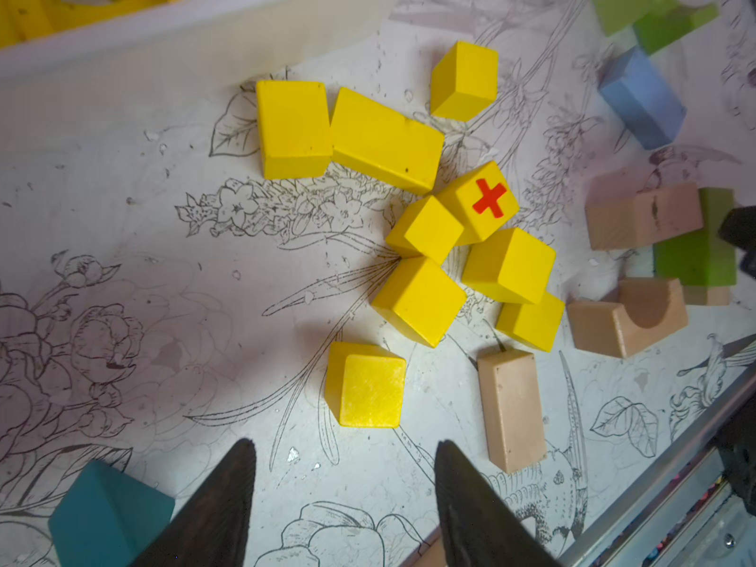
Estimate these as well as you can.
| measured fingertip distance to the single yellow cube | 47 mm. |
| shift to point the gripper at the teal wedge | 94 mm to the left; 45 mm down. |
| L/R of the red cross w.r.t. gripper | Right. |
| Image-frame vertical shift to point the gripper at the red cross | Up. |
